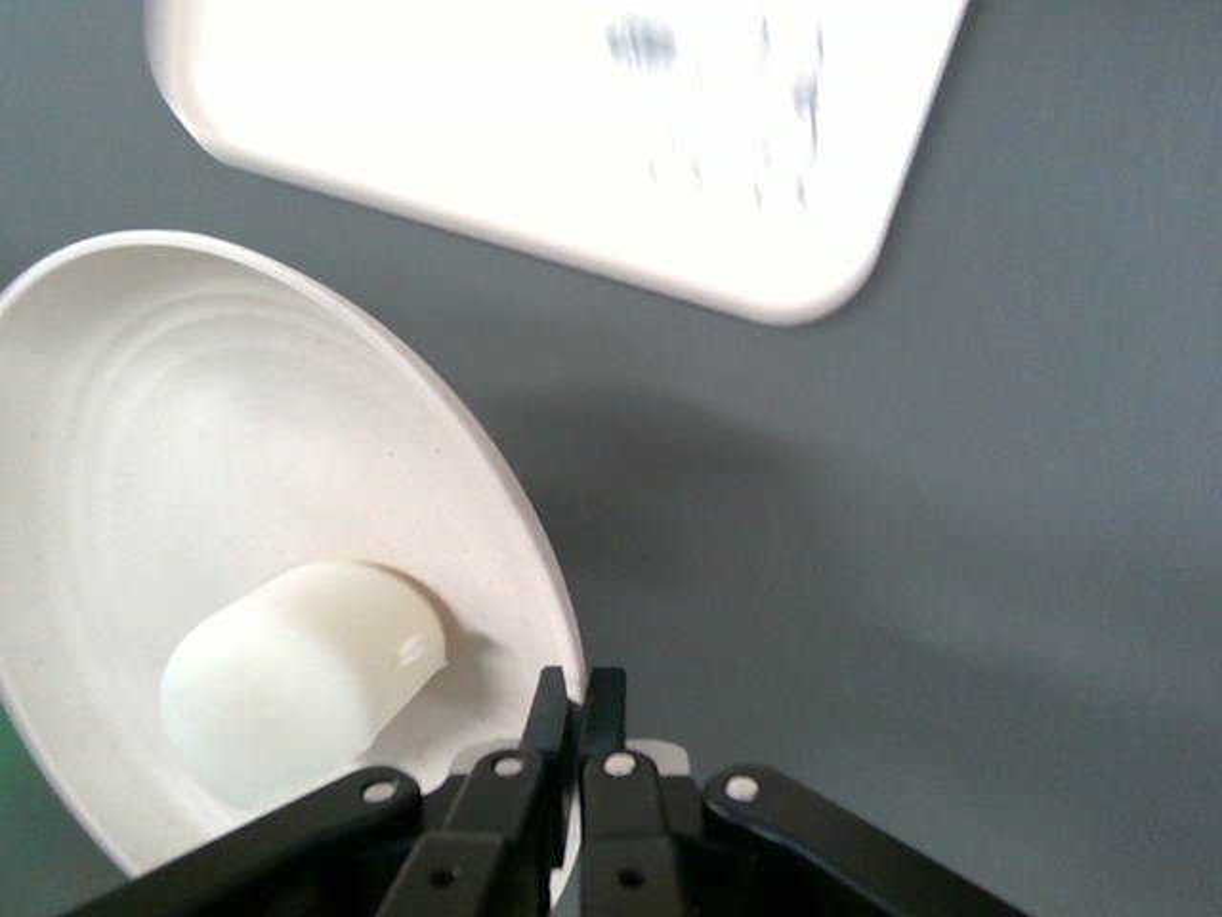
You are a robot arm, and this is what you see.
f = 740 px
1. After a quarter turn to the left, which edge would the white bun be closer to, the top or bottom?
bottom
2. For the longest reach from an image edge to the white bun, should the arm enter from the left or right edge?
right
